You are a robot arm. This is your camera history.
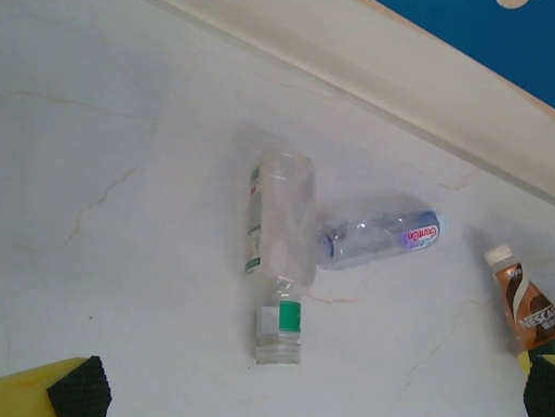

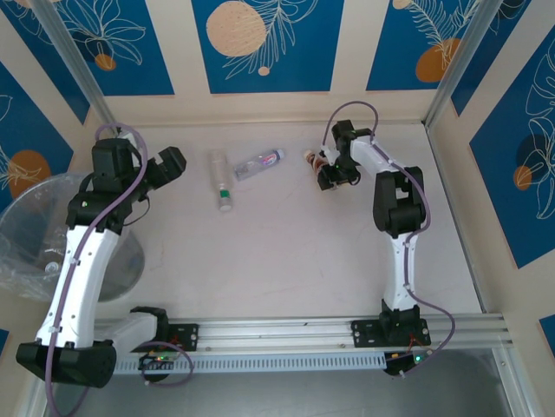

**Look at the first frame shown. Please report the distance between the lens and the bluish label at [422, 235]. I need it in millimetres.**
490

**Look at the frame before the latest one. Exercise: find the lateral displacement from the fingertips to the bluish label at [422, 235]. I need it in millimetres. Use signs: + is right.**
129

